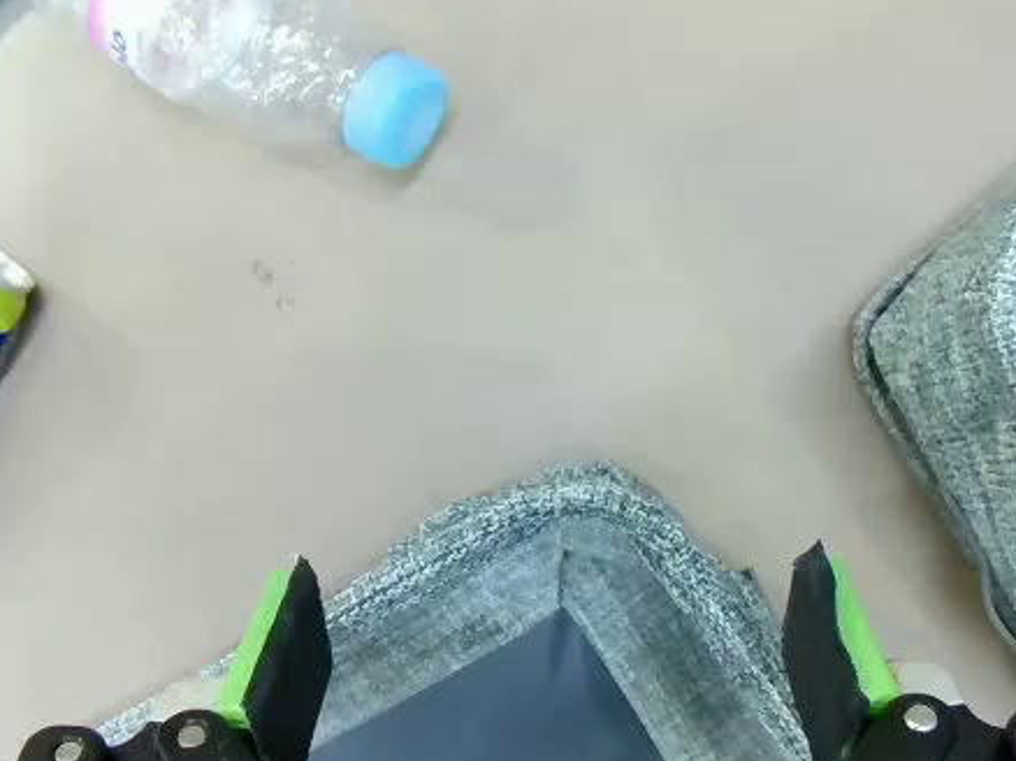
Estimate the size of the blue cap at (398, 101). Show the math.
True span ≈ 3.1 cm
Opposite edges: (370, 159), (419, 61)
Apparent span = √((419 - 370)² + (159 - 61)²) = 110 px
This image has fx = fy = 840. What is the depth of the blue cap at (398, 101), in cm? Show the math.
Distance = focal length × true span / apparent span = 840 × 3.1 / 110 = 23.7 cm
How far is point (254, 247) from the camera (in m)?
0.263
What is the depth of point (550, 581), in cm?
22.7
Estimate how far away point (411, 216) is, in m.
0.256
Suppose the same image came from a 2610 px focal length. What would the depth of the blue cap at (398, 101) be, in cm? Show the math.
Distance = focal length × true span / apparent span = 2610 × 3.1 / 110 = 73.6 cm
